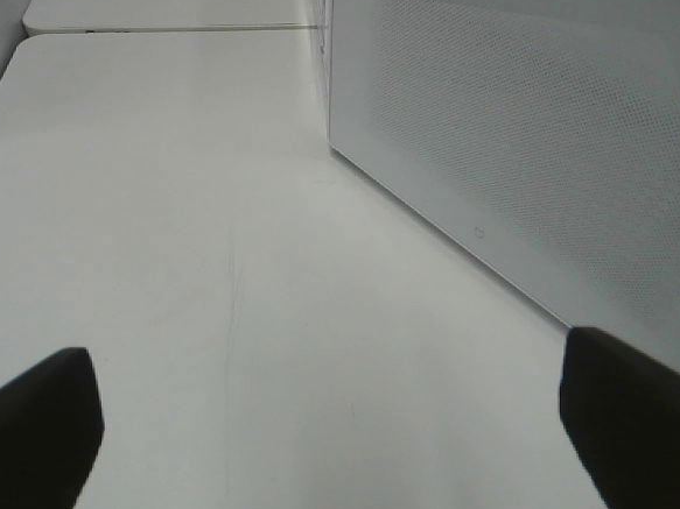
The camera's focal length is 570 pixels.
whats closer to the camera the bare white table at x=174, y=217 or the surface at x=72, y=432
[a] the bare white table at x=174, y=217 [b] the surface at x=72, y=432
=> b
How far is the surface at x=291, y=253 from the bare white table at x=174, y=217?
[a] 19.1 centimeters [b] 33.2 centimeters [c] 11.0 centimeters
=> c
Camera distance of the surface at x=291, y=253?
[a] 47.0 centimeters [b] 91.0 centimeters [c] 24.2 centimeters
=> a
How much extra distance from the camera does the surface at x=306, y=63 have compared with the surface at x=561, y=50?
[a] 15.8 centimeters [b] 33.6 centimeters [c] 3.5 centimeters [d] 7.5 centimeters
=> b
Please determine how far apart the surface at x=654, y=319 and the surface at x=561, y=50 are.
[a] 30.0 centimeters [b] 9.7 centimeters [c] 17.1 centimeters
=> c
